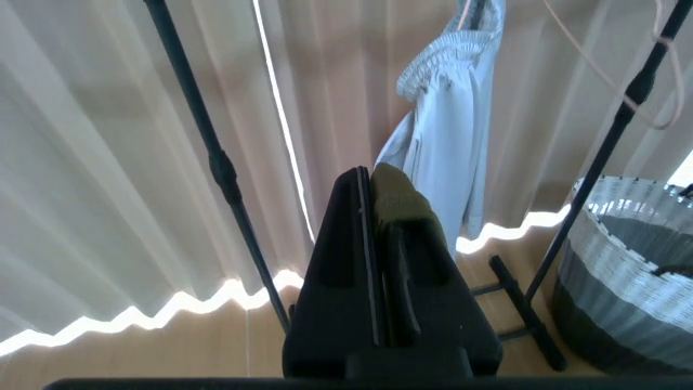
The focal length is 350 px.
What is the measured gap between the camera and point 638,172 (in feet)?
3.911

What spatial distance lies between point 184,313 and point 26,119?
771 mm

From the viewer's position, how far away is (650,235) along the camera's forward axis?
0.991m

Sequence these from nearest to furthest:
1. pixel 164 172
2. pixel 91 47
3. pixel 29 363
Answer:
pixel 91 47
pixel 164 172
pixel 29 363

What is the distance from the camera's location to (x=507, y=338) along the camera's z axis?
107.8 centimetres

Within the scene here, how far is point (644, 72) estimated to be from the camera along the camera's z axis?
2.182 ft

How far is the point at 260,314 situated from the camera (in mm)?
1206

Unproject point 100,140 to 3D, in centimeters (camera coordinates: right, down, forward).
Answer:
(-53.6, -12.2, 78.0)

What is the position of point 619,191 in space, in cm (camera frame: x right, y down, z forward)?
(74.2, -1.0, 93.1)

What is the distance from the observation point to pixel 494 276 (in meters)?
1.224

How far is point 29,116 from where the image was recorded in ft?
2.354

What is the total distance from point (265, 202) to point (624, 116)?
856 mm

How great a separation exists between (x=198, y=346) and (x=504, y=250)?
1.109 metres

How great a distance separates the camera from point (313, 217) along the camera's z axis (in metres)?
1.069

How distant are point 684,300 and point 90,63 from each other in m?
1.281

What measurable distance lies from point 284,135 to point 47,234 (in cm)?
68.8

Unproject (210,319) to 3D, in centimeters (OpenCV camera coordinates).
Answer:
(-45.1, 42.6, 121.2)

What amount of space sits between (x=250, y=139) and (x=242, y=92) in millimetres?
120

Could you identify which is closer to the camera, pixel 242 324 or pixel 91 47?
pixel 91 47

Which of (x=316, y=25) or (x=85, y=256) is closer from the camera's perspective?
(x=316, y=25)

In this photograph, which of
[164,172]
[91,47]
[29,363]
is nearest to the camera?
[91,47]

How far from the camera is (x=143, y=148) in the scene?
31.60 inches

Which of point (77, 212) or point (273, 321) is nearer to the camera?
point (77, 212)
